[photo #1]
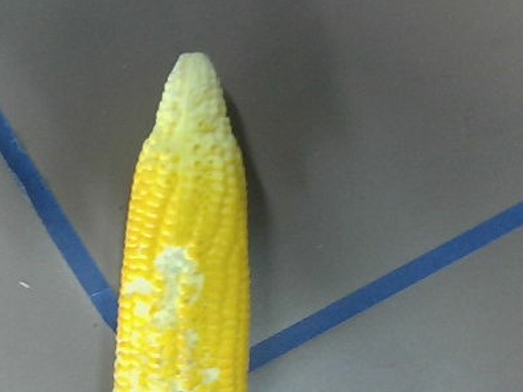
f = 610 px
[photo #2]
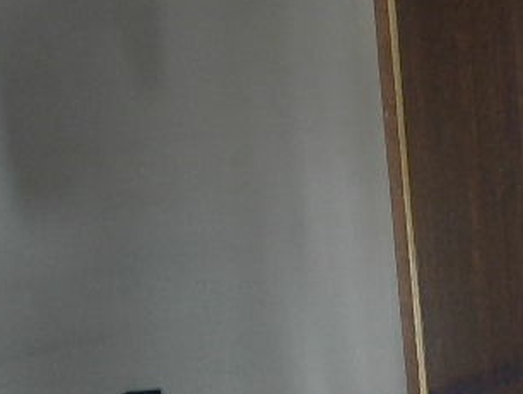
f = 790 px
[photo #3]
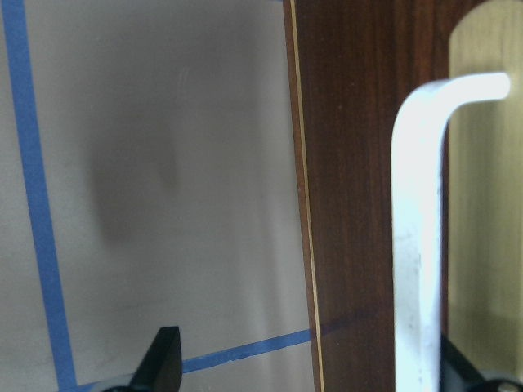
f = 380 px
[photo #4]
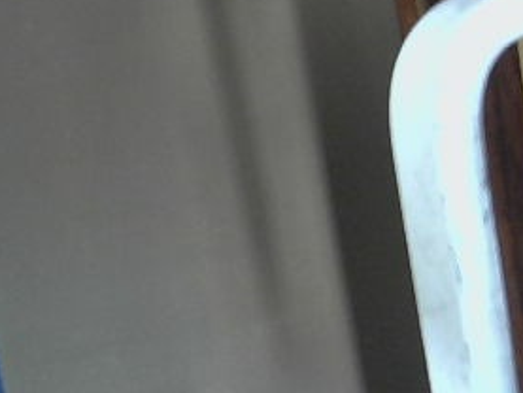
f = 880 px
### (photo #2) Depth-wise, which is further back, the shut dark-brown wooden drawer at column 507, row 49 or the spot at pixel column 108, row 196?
spot at pixel column 108, row 196

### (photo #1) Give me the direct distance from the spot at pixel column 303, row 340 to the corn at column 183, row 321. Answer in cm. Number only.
7.5

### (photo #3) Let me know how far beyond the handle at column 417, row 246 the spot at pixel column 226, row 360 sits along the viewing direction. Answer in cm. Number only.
14.3

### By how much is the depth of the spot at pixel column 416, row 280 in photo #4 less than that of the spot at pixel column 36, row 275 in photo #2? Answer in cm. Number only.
10.0

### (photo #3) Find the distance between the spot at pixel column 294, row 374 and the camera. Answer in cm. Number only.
28.8

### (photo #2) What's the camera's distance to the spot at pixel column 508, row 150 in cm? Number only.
20.2

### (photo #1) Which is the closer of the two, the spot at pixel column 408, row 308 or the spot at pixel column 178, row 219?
spot at pixel column 178, row 219

